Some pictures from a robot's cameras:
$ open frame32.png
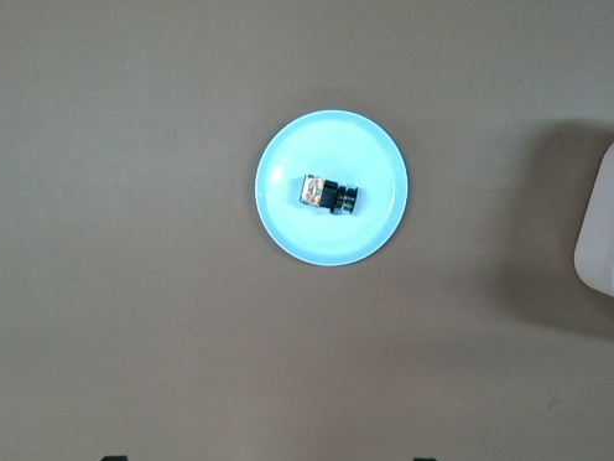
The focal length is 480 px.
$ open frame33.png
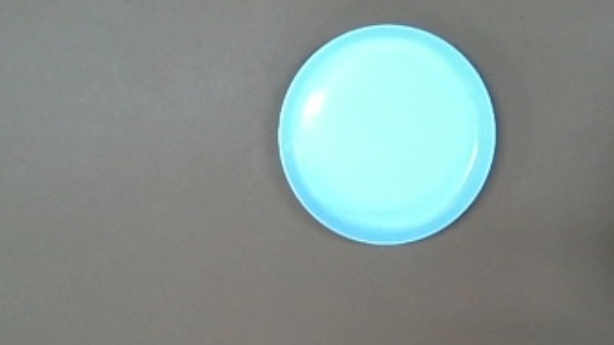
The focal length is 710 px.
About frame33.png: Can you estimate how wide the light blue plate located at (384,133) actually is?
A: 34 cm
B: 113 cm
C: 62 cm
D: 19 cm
D
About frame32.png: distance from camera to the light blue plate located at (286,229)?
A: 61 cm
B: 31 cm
A
